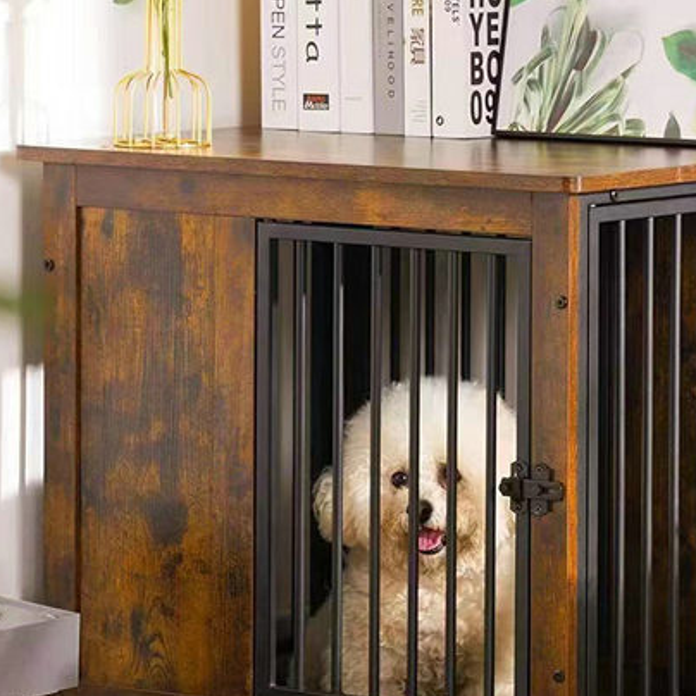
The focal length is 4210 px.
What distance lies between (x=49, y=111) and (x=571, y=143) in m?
0.65

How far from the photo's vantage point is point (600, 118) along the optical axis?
5.21m

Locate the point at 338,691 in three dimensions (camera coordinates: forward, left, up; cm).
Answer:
(489, 1, -40)

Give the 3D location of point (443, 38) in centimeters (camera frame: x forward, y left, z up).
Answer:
(541, -12, 40)

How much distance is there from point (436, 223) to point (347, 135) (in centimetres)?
86

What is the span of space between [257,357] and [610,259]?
50cm

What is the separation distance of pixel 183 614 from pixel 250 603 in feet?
0.38

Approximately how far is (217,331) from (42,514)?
48cm

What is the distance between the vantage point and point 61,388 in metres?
5.12

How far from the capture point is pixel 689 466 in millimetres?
5086

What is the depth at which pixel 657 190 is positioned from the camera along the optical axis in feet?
15.3

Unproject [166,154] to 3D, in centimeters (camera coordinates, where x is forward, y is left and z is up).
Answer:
(490, 21, 23)

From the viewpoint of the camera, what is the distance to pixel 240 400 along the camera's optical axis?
16.1ft

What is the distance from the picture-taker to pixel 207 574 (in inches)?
196

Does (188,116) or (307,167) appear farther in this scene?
(188,116)

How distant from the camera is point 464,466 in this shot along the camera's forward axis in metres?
4.82

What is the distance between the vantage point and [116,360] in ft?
16.6

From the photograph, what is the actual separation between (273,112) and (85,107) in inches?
13.9

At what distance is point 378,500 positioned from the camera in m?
4.80
